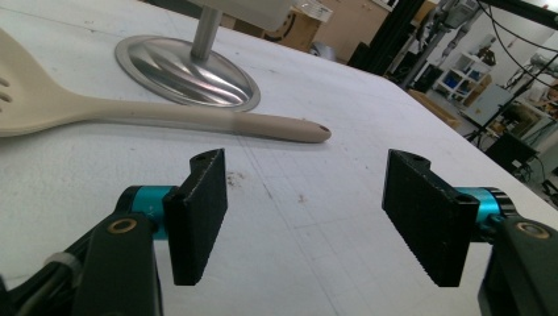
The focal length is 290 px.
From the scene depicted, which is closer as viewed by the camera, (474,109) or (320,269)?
(320,269)

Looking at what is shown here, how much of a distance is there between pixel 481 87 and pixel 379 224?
5.203 meters

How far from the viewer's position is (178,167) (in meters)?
0.188

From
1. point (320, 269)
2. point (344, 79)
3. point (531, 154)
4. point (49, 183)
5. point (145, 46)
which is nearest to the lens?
point (49, 183)

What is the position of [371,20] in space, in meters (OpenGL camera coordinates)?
(1.055, 1.564, -3.240)

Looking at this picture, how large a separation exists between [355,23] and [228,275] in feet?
11.543

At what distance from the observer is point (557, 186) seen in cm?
293.4

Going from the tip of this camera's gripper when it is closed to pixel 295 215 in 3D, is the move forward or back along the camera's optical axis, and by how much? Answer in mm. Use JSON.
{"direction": "forward", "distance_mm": 89}

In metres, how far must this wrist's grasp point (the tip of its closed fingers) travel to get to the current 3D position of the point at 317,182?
0.136

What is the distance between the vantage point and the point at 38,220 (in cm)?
12.6

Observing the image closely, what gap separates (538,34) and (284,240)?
568.2cm

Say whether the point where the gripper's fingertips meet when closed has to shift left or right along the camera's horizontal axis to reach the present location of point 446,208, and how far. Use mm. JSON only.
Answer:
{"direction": "right", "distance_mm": 33}

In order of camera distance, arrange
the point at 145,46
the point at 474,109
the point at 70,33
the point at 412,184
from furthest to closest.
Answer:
1. the point at 474,109
2. the point at 145,46
3. the point at 70,33
4. the point at 412,184

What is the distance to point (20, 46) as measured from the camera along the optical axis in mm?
179

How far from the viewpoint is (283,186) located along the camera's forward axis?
0.222 meters

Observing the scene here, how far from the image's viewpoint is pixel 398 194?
9.8 centimetres

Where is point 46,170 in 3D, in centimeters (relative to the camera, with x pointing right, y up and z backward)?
(-12.0, -0.7, -14.5)

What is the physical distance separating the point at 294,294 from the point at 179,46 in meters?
0.283

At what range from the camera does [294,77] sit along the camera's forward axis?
17.12 inches

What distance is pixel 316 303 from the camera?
15.6 cm

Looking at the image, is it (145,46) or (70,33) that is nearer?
(70,33)

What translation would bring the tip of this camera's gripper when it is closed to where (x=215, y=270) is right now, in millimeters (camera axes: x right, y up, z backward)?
(-42, -50, -31)

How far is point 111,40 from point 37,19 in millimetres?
56

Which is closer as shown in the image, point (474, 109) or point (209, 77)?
point (209, 77)

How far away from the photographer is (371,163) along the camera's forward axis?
32.1cm

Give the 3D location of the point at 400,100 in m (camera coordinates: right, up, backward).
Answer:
(0.269, 0.126, -0.631)

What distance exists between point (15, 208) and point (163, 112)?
102 millimetres
